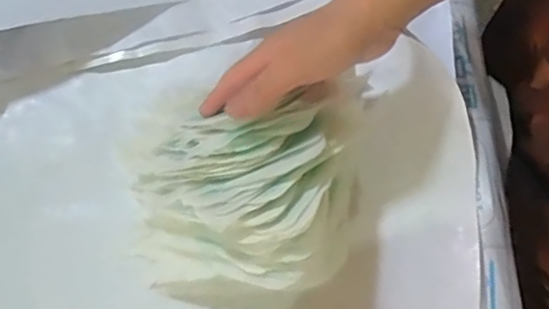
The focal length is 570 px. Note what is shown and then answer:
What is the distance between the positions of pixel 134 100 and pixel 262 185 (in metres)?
0.180

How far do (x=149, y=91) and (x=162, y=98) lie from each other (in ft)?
0.049

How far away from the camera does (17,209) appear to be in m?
0.489

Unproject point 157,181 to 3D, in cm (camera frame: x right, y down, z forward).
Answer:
(-9.9, 2.3, 48.1)

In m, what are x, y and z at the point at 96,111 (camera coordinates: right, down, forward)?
(-0.163, -0.040, 0.520)

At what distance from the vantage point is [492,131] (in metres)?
0.447

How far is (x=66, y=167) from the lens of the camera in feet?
1.657

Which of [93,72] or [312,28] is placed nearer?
[312,28]

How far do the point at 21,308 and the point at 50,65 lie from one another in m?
0.216

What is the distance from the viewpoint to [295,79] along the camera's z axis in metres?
0.397

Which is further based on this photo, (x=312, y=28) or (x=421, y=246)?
(x=421, y=246)

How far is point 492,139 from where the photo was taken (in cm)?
44.6

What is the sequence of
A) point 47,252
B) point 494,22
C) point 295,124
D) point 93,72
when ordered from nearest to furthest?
point 295,124, point 47,252, point 93,72, point 494,22

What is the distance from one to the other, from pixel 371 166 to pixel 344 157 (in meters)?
0.061

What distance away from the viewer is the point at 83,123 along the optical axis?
1.695ft

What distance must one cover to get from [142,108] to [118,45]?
6.7 centimetres

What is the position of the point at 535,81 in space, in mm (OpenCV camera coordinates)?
(197, -55, 430)

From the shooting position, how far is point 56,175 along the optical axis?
1.648 feet

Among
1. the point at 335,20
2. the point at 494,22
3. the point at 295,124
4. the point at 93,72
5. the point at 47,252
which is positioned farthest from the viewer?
the point at 494,22

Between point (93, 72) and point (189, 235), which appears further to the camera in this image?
point (93, 72)

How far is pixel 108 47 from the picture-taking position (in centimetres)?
53.4

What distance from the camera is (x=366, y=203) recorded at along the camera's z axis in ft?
1.609

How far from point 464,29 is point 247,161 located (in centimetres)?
21.0
